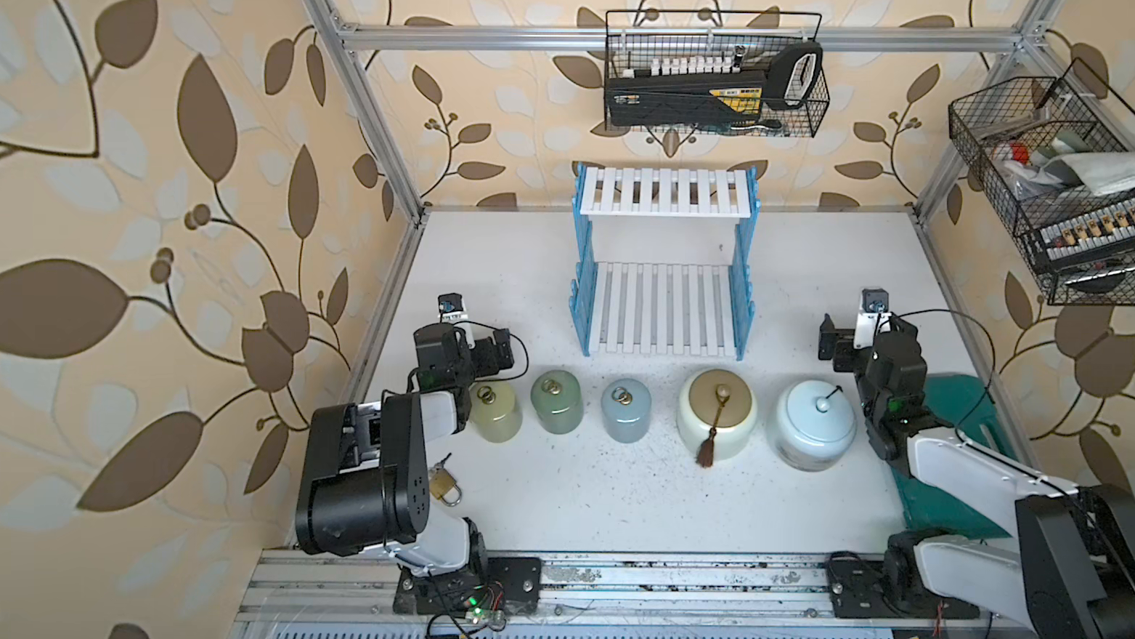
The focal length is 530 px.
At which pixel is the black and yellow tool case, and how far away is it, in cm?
(791, 82), 88.4 cm
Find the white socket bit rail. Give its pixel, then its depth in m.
(660, 67), 0.845 m
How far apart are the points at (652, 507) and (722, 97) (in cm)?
64.8
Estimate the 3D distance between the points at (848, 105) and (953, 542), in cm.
76.9
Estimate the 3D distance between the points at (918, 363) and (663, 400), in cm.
42.8
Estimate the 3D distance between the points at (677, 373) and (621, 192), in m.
0.427
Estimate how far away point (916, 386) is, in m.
0.670
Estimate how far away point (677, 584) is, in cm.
76.6
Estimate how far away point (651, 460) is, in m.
0.875
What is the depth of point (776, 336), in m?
1.001
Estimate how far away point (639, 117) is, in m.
0.877
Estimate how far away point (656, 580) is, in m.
0.762
